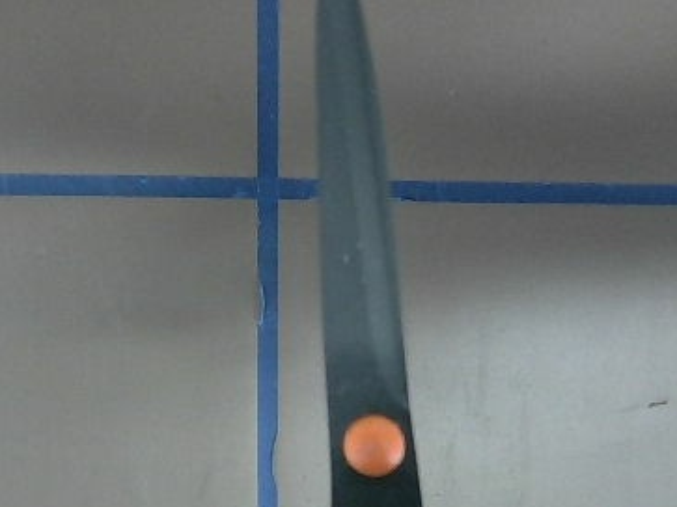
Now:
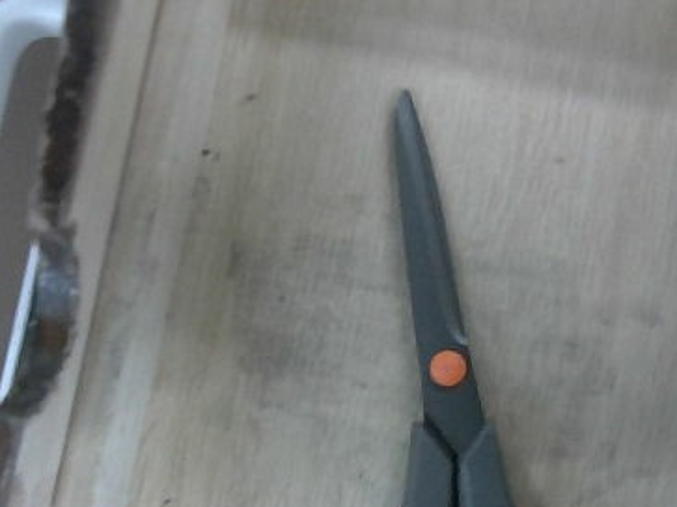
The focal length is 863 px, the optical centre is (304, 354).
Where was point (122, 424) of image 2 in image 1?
out of view
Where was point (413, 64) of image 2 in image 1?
out of view
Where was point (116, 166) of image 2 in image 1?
out of view
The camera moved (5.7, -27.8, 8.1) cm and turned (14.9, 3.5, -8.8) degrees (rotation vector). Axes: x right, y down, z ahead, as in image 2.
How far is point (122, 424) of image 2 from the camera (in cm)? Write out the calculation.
Same point in image 1: out of view, so can't triangulate
Depth: about 21.8 cm
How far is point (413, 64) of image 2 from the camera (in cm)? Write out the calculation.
Same point in image 1: out of view, so can't triangulate
Depth: about 24.3 cm
